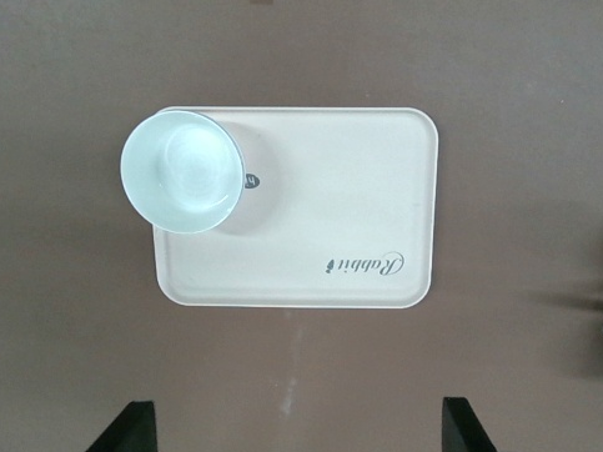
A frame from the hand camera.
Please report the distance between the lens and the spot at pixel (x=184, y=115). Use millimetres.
Depth: 466 millimetres.
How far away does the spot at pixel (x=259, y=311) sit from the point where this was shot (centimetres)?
Its depth is about 56.0 centimetres.
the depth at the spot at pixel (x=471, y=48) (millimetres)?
I'd estimate 472 millimetres.
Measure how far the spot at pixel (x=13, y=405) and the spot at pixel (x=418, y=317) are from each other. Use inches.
Roughly 20.0 inches.
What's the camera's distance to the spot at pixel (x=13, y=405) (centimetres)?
Close to 61.6 centimetres.
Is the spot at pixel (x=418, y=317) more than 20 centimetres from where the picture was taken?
yes
